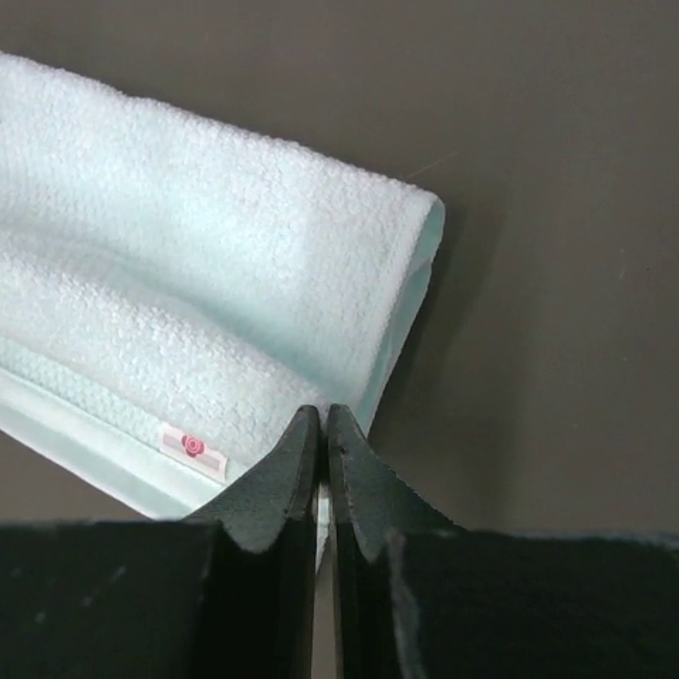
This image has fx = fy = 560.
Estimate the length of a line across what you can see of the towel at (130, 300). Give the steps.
True span ≈ 14.3 cm
Endpoints: (70, 468), (197, 115)
Apparent span = √((197 − 70)² + (468 − 115)²) = 375 px
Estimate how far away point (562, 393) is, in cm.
16.6
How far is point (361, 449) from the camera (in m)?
0.110
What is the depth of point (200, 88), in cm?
23.1
